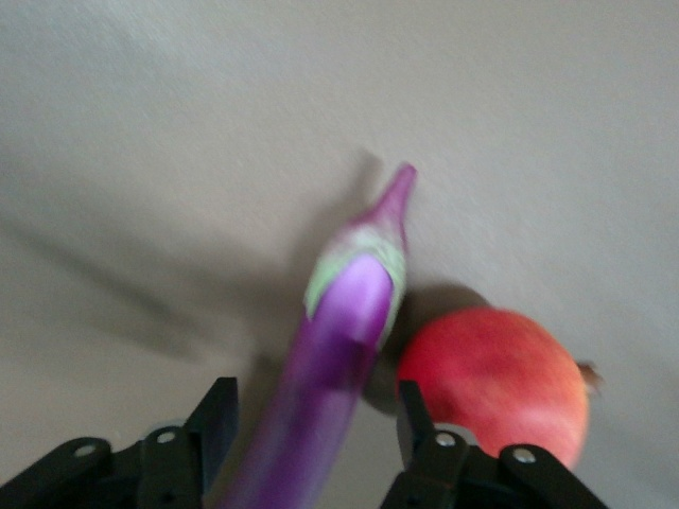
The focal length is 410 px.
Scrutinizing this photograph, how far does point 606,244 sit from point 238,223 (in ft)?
0.613

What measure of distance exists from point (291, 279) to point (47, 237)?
103 millimetres

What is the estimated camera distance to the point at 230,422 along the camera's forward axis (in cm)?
15.4

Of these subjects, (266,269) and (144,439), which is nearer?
(144,439)

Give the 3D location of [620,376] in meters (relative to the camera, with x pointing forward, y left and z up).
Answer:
(0.235, -0.160, -0.068)

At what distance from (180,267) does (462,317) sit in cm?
12.5

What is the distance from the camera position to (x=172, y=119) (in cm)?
16.7

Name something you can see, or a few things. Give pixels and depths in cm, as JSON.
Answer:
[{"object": "red-orange pomegranate-like fruit", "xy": [494, 371], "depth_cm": 15.4}, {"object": "slim purple eggplant", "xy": [346, 318], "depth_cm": 14.9}]

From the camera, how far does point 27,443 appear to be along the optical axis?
0.624 feet

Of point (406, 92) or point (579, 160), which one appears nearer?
point (406, 92)

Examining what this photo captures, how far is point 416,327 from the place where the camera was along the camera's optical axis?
207 mm

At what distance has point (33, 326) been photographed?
0.178m

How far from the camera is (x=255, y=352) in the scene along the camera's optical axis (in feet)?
0.642

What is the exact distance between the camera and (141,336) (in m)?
0.186

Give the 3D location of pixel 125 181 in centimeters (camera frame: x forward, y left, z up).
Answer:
(17.0, 9.0, 3.2)

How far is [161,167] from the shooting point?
17.1cm

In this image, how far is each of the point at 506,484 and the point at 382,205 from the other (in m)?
0.103

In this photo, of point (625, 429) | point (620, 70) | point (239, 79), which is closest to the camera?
point (239, 79)
